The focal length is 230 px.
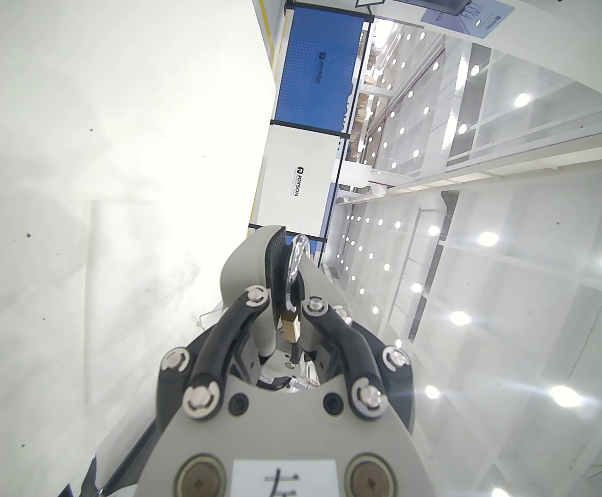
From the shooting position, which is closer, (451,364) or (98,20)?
(98,20)

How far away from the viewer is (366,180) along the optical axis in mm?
9473

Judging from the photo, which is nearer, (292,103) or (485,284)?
(292,103)

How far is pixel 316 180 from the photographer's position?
2955mm

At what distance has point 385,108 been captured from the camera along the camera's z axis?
395.23 inches

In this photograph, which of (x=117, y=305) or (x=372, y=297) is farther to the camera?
(x=372, y=297)

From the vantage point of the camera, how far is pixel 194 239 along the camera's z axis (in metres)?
0.353

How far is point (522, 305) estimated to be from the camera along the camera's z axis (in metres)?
5.147

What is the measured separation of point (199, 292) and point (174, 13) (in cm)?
39.3

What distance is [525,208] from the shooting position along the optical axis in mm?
5401

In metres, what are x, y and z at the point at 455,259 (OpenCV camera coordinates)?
(5.304, 0.366, 7.186)

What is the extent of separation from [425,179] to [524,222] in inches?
130.85

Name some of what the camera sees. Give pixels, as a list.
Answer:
- shiny silver shackle (297, 252)

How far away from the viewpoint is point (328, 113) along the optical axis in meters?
2.771

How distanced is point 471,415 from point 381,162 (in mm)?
9749

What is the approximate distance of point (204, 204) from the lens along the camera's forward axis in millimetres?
358

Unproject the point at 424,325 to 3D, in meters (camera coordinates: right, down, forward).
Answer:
(4.584, 2.668, 7.648)

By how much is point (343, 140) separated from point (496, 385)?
7021 mm
